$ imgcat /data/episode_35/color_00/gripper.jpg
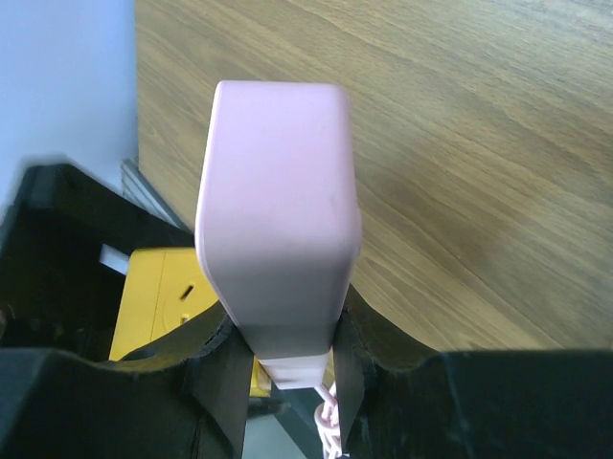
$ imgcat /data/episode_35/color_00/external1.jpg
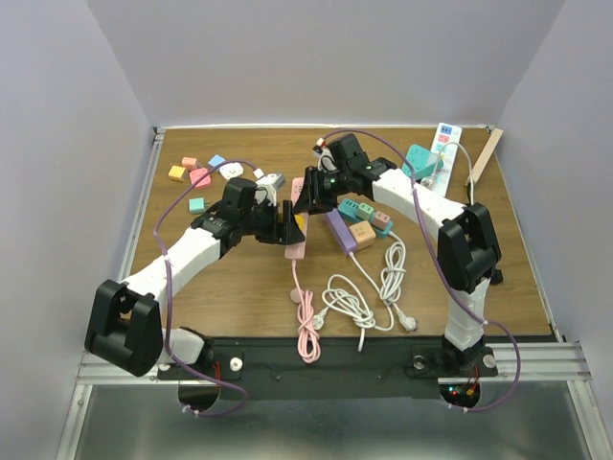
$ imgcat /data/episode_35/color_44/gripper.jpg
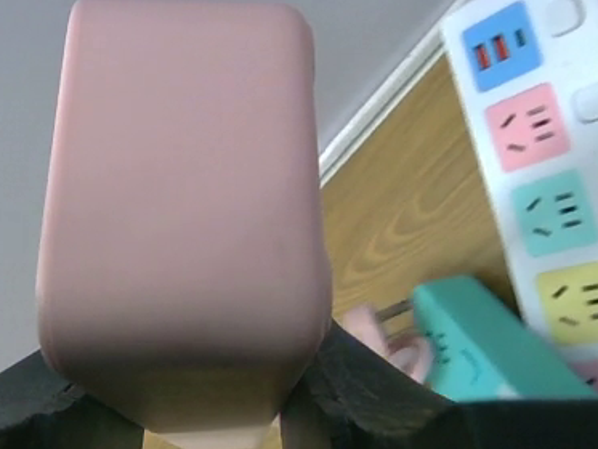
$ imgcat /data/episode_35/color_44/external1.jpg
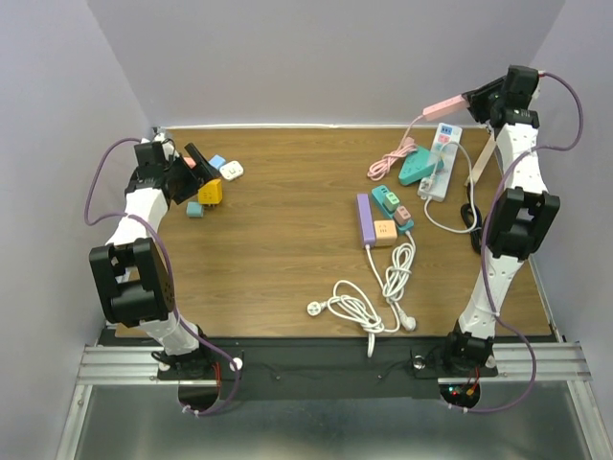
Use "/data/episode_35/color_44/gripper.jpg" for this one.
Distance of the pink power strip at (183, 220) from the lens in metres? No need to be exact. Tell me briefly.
About 0.07 m from the camera.

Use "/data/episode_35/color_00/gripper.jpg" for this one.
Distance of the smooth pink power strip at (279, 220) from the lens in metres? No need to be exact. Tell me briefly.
It's roughly 0.07 m from the lens.

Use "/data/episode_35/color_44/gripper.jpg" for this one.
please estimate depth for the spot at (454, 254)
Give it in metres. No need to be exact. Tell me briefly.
It's 0.37 m away.

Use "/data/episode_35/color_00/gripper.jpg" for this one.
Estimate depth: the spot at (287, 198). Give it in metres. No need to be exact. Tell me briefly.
Close to 0.07 m.

